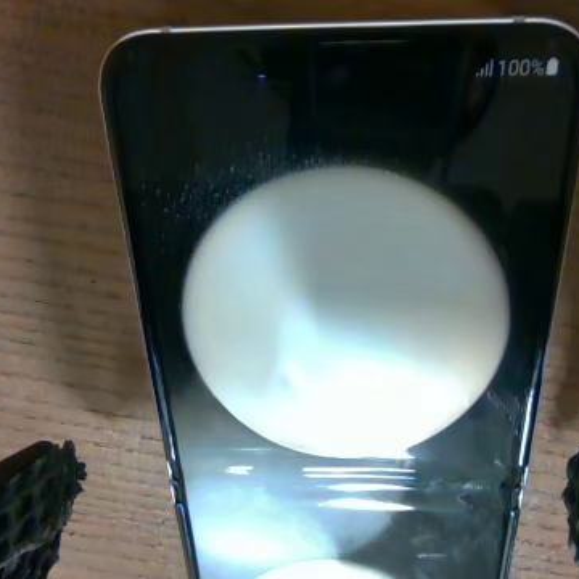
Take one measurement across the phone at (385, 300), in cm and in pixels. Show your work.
Actual size ≈ 7.0 cm
Edges: (141, 307), (554, 296)
Size in pixels = √((554 - 141)² + (307 - 296)²) = 413 px
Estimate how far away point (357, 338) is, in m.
0.089
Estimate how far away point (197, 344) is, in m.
0.092
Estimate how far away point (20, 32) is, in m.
0.082
